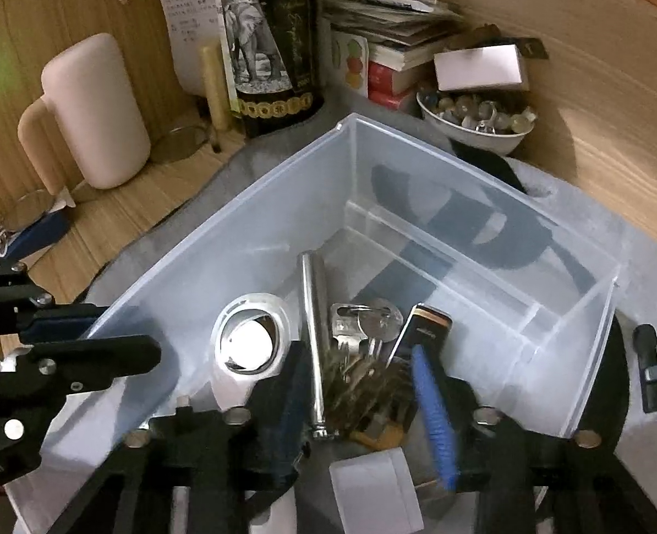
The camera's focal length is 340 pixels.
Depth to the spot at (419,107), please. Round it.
approx. 11 inches

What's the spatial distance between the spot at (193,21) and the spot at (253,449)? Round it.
approx. 15 inches

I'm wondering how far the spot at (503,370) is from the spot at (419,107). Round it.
approx. 9 inches

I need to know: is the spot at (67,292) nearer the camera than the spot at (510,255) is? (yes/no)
no

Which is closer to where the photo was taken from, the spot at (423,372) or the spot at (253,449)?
the spot at (253,449)

